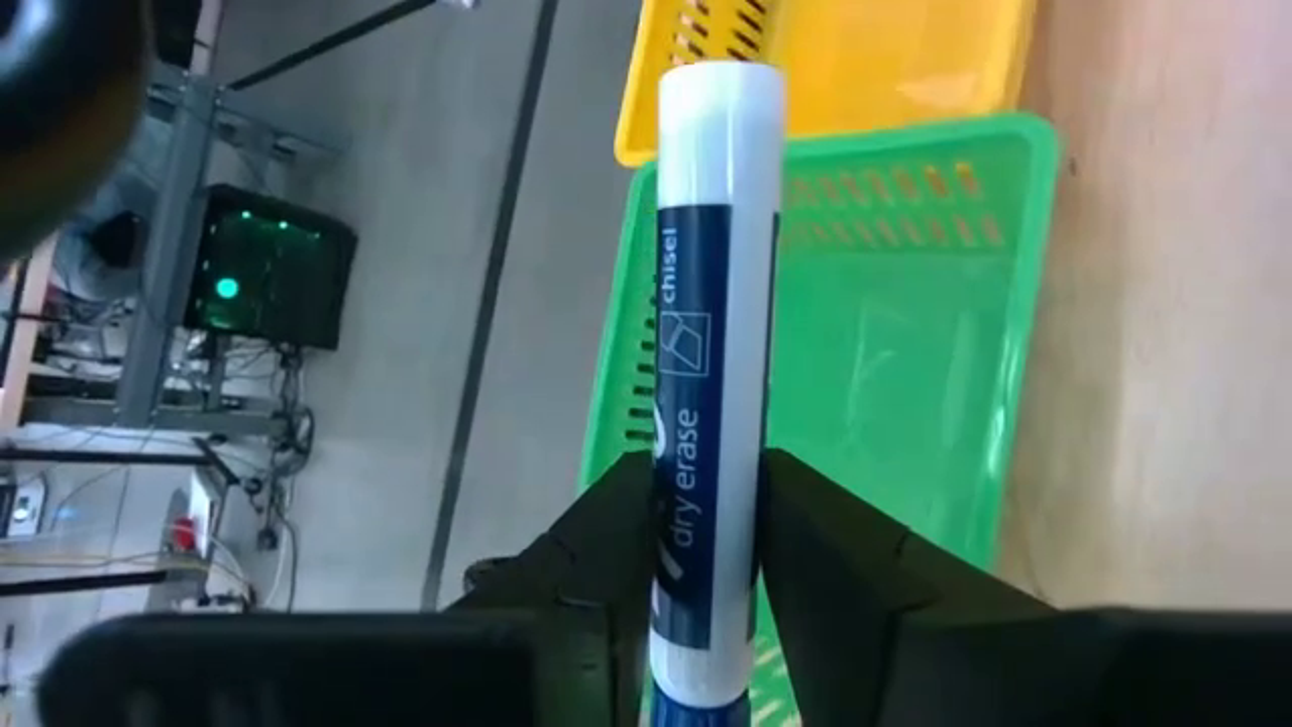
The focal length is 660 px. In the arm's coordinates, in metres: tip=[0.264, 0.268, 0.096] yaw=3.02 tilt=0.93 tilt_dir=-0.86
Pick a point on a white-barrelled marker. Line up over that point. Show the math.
White-barrelled marker: at (705, 364)
Where the gripper would land: (942, 495)
Gap right in the image ≈ 0.017 m (as if seen from straight overhead; perspective puts the point's pixel left of the landing spot)
Gap up in the image ≈ 0.014 m
Image right, in the arm's axes = (cos(yaw), sin(yaw)) = (cos(3.02), sin(3.02)) = (-0.993, 0.121)
Image up, in the arm's axes = (-sin(yaw), cos(yaw)) = (-0.121, -0.993)
Move = gap right × image right + gap up × image up = 0.017 × (-0.993, 0.121) + 0.014 × (-0.121, -0.993) = (-0.019, -0.012) m
New position = tip + move = (0.264, 0.268) + (-0.019, -0.012) = (0.245, 0.256) m
Distance to move = √((-0.019)² + (-0.012)²) = 0.022 m
Lined up to begin with (within 0.02 m)? 0.022 ≥ 0.02, so no
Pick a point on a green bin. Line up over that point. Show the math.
Green bin: at (887, 346)
Where the gripper would land: (942, 495)
Gap right in the image ≈ -0.011 m
Gap up in the image ≈ 0.044 m
Image right, in the arm's axes = (cos(yaw), sin(yaw)) = (cos(3.02), sin(3.02)) = (-0.993, 0.121)
Image up, in the arm's axes = (-sin(yaw), cos(yaw)) = (-0.121, -0.993)
Move = gap right × image right + gap up × image up = -0.011 × (-0.993, 0.121) + 0.044 × (-0.121, -0.993) = (0.006, -0.045) m
New position = tip + move = (0.264, 0.268) + (0.006, -0.045) = (0.270, 0.223) m
Distance to move = √(0.006² + (-0.045)²) = 0.045 m
Lined up to begin with (within 0.02 m)? 0.045 ≥ 0.02, so no
